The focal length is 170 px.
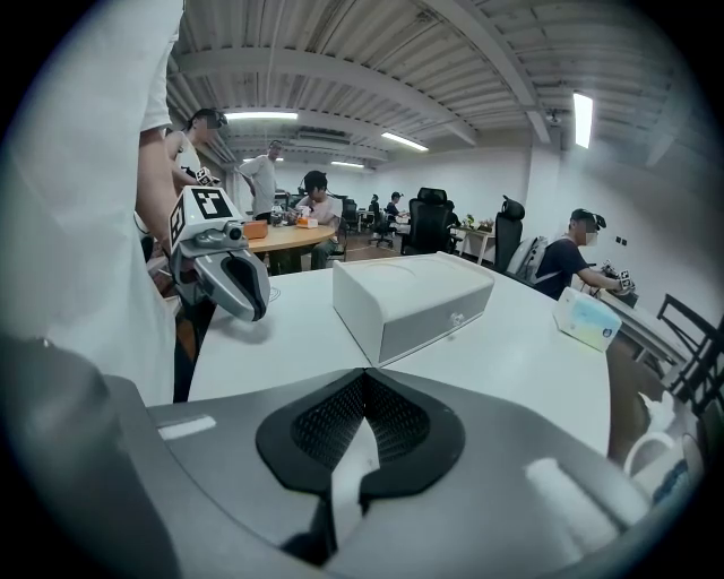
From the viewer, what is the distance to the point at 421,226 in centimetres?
200.7

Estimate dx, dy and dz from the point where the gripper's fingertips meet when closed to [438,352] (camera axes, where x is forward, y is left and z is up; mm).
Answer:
(95, -103, -31)

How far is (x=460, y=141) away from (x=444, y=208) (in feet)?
10.044

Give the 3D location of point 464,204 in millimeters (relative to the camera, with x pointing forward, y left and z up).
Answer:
(3411, -2344, 1929)

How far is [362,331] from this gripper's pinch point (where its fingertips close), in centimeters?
9.2

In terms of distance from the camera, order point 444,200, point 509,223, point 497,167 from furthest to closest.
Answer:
point 497,167
point 444,200
point 509,223

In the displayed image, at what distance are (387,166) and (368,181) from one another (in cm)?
82.2

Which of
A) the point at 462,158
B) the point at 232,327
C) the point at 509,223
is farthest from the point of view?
the point at 462,158

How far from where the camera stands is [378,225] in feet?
12.451

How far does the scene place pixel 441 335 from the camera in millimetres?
220

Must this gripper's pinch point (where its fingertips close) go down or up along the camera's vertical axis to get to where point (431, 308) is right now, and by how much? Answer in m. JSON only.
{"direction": "up", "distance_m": 0.030}

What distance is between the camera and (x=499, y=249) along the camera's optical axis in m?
1.153

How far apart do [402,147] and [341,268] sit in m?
5.944

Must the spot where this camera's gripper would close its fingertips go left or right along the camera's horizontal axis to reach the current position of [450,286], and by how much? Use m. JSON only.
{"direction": "right", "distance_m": 0.125}

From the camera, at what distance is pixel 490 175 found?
2814mm

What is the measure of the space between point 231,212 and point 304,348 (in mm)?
219

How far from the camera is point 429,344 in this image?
0.212 meters

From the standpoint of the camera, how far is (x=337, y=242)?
77.14 inches

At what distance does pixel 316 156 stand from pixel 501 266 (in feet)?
19.543

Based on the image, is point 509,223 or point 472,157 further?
point 472,157

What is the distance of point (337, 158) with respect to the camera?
4.852 m

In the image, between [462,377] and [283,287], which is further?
[283,287]

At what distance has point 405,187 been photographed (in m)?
4.584

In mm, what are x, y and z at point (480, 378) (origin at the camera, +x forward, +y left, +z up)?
(163, -137, -107)

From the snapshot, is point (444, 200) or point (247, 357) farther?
point (444, 200)

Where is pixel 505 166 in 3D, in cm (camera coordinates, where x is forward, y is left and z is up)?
(251.3, -296.5, 252.2)

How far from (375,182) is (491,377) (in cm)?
642.9
